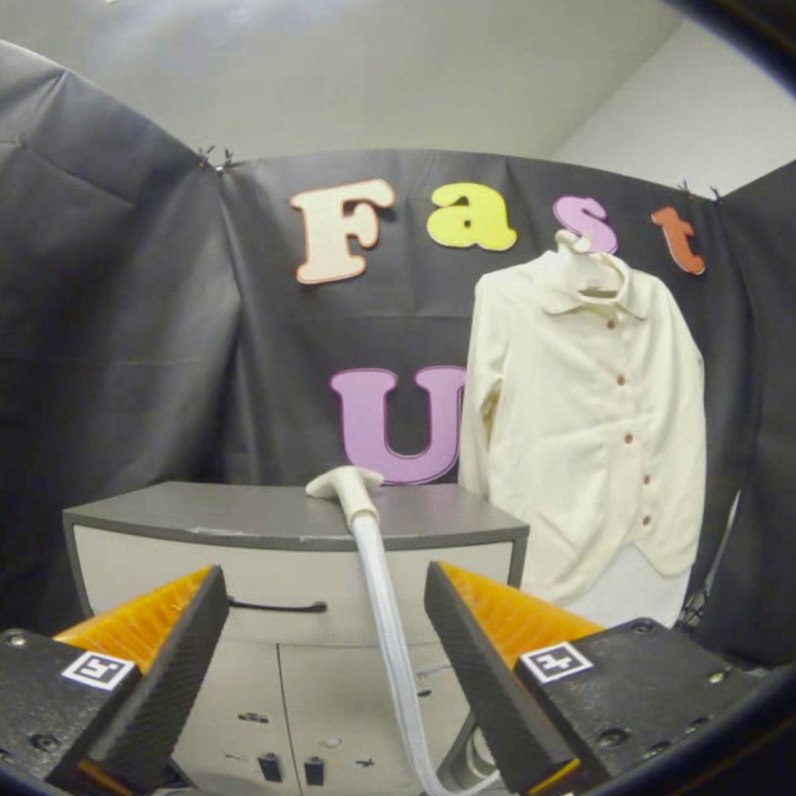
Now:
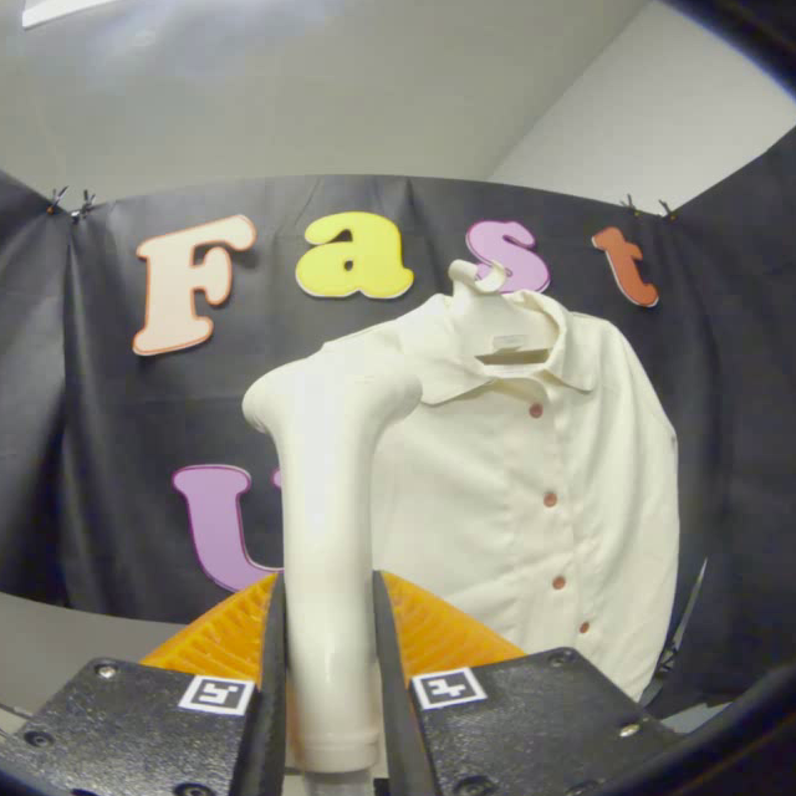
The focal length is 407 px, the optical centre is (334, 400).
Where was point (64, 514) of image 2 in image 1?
[236, 411]
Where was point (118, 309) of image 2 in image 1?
[277, 247]
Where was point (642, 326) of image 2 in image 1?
[690, 290]
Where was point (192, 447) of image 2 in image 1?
[346, 355]
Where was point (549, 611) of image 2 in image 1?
[624, 459]
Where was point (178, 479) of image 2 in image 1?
[335, 381]
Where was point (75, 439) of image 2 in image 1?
[245, 351]
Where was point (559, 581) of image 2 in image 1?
[628, 437]
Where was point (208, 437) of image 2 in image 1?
[360, 347]
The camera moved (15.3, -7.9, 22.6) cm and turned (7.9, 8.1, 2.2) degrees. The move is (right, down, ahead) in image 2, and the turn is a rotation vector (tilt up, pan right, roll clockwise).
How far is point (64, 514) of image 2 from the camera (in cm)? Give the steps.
Match in image 1: (236, 411)
Lens distortion: too large to triangulate
Depth by eye ≈ 58.1 cm
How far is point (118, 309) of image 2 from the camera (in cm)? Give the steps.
Match in image 1: (277, 247)
Lens distortion: too large to triangulate
Depth by eye ≈ 72.9 cm
